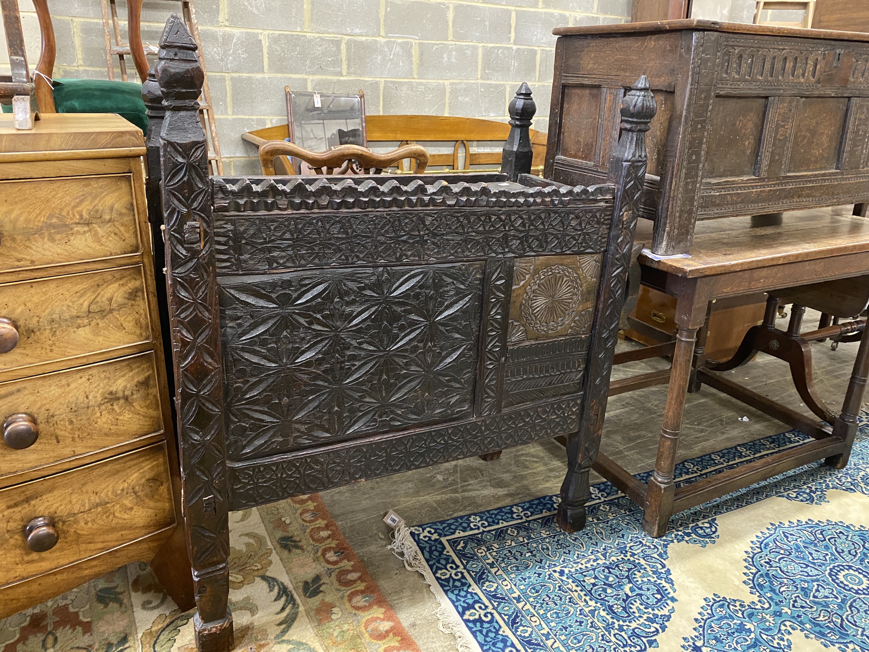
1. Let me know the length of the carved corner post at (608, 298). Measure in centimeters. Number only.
111.3
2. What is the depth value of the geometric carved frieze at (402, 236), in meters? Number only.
1.886
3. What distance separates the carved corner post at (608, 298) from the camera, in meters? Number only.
2.151
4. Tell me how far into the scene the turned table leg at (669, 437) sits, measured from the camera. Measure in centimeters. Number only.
232.6
